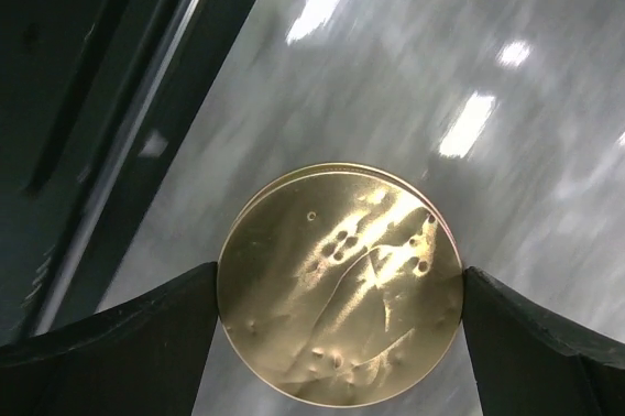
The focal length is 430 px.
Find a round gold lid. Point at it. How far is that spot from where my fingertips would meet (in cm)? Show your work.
Where the fingertips would meet: at (338, 276), depth ≈ 14.9 cm
Round gold lid: at (341, 282), depth ≈ 13.7 cm
Ahead = object depth − fingertip depth = 13.7 − 14.9 = -1.2 cm
Right of the fingertips ≈ 0.1 cm
Down from the fingertips ≈ 0.0 cm
Straight-line distance = √(ahead² + right² + down²) = √((-1.2)² + 0.1² + 0.0²) = 1.2 cm
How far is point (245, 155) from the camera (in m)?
0.145
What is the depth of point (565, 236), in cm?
14.8
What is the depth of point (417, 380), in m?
0.143
